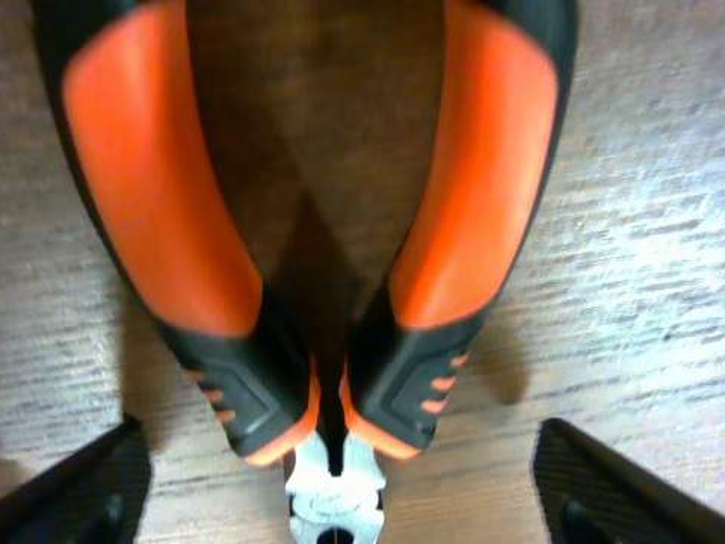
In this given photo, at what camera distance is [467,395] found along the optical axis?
9.7 cm

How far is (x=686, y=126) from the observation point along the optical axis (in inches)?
2.78

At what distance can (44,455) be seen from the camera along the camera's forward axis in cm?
9.6

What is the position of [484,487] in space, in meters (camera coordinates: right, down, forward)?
(0.028, 0.050, 0.115)

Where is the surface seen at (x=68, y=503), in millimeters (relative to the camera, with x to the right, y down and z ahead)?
(-41, 32, 67)

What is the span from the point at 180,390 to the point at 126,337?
15 millimetres

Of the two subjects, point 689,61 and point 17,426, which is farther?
point 17,426

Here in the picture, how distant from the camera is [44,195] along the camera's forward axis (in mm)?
67

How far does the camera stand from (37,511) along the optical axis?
60 mm

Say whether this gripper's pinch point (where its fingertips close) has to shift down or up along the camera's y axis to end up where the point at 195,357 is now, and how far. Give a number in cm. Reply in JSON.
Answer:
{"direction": "up", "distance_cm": 2.3}

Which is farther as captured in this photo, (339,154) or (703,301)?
(703,301)

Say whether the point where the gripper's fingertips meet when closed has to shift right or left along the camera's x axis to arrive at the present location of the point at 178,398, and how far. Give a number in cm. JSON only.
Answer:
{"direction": "left", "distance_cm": 3.0}

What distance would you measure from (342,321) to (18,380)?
0.059m

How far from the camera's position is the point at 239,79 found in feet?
0.200

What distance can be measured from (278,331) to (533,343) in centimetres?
4.9

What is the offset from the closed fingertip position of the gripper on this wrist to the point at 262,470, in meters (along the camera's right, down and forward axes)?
(-0.017, 0.009, 0.010)

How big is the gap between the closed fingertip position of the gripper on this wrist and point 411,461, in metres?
0.021

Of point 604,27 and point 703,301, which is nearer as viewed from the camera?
point 604,27

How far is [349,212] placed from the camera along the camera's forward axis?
0.238 ft

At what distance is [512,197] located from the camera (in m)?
0.056

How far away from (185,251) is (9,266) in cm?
3.9

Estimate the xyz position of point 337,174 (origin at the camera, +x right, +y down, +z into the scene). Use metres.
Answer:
(-0.004, -0.014, 0.069)

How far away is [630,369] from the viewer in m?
0.097
